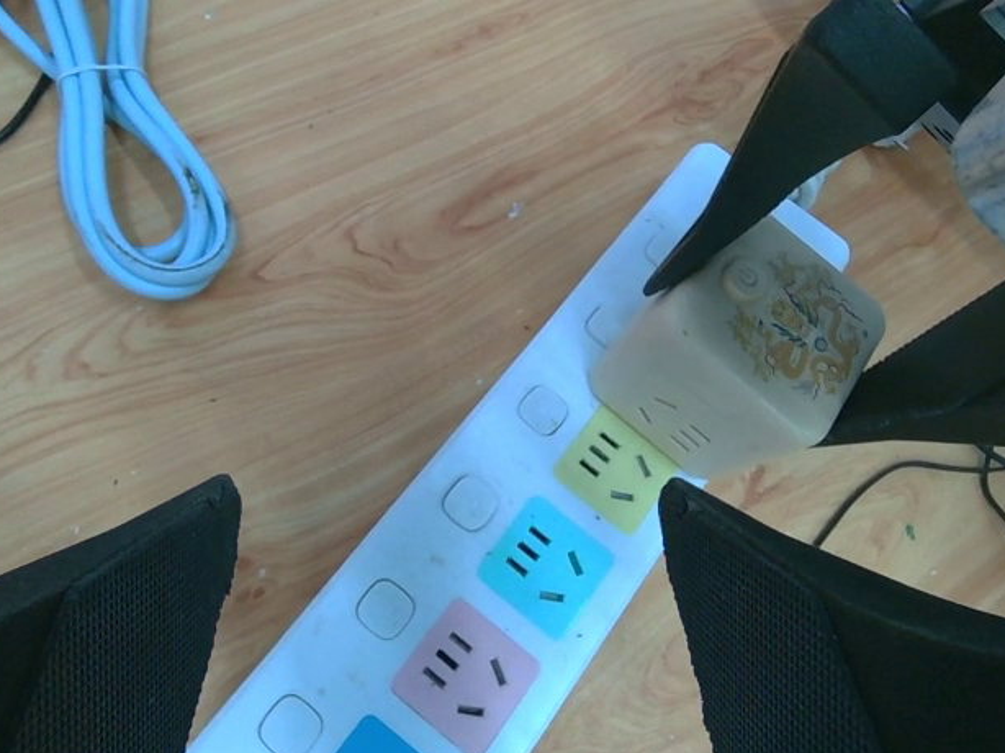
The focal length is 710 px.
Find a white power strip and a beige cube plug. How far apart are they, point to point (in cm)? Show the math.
White power strip: pixel (408, 688), depth ≈ 20.6 cm
Beige cube plug: pixel (732, 367), depth ≈ 18.8 cm
Gap across the image ≈ 12.8 cm
Depth gap = 20.6 - 18.8 = 1.8 cm
Total distance = √(gap across the image² + depth gap²) = √(12.8² + 1.8²) = 12.9 cm
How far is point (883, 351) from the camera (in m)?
0.31
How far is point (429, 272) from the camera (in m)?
0.29
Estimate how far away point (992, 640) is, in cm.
6.6
